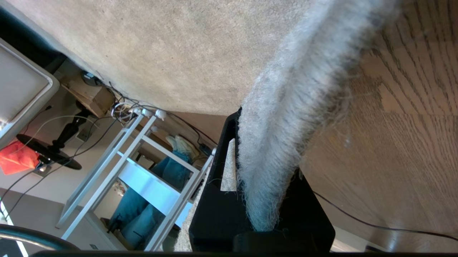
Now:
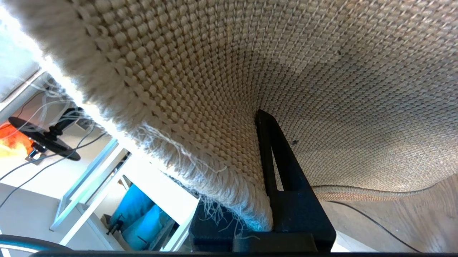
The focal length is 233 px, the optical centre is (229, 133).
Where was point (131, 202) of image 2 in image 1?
[128, 203]
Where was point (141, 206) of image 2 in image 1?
[137, 206]
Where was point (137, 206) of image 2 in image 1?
[134, 206]
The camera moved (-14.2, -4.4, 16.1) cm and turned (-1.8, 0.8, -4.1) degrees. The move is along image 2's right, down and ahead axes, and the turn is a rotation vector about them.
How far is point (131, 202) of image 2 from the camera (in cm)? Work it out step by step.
Match in image 1: (128, 203)
Lens distortion: small
Corrected for the turn = (128, 203) rotated by (1.8, -0.8, 4.1) degrees = (120, 188)
Parallax in y = 188 - 202 = -14 px
Pixels from centre = 188 - 133 = 55 px
Depth = (focal length * move down - pixels from centre * move ahead) / parallax = (233 * (-4.4) - 55 * 16.1) / (-14) = (-1025.2 - 885.5) / (-14) = -1910.7 / (-14) = 136.5 cm
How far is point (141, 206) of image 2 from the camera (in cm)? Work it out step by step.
Match in image 1: (137, 206)
Lens distortion: small
Corrected for the turn = (137, 206) rotated by (1.8, -0.8, 4.1) degrees = (129, 192)
Parallax in y = 192 - 206 = -14 px
Pixels from centre = 192 - 133 = 59 px
Depth = (focal length * move down - pixels from centre * move ahead) / parallax = (233 * (-4.4) - 59 * 16.1) / (-14) = (-1025.2 - 949.9) / (-14) = -1975.1 / (-14) = 141.1 cm
